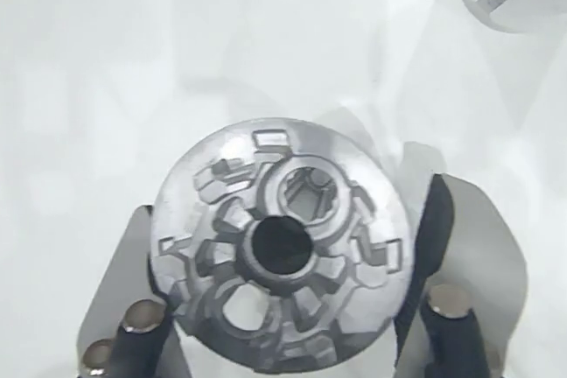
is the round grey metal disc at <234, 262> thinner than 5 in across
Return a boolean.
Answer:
true
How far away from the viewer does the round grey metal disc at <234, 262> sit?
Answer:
9.0 cm
